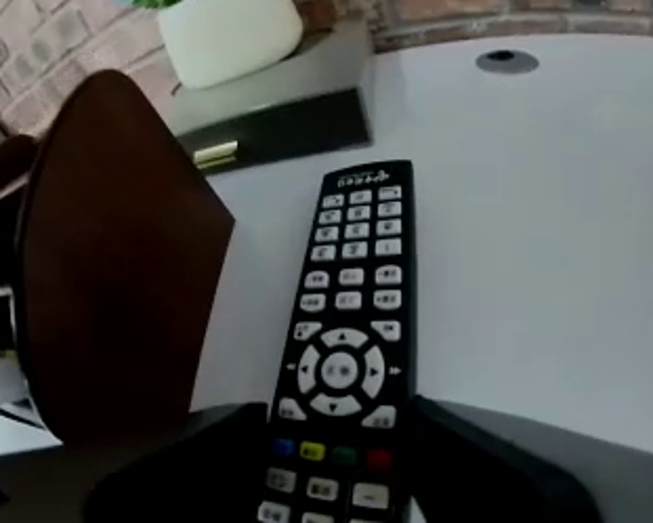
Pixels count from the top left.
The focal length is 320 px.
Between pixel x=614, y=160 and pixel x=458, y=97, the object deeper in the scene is pixel x=458, y=97.
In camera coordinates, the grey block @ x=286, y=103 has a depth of 0.20 meters.
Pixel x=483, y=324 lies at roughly 0.13 meters from the camera.
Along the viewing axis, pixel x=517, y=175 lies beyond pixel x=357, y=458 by 0.07 meters.
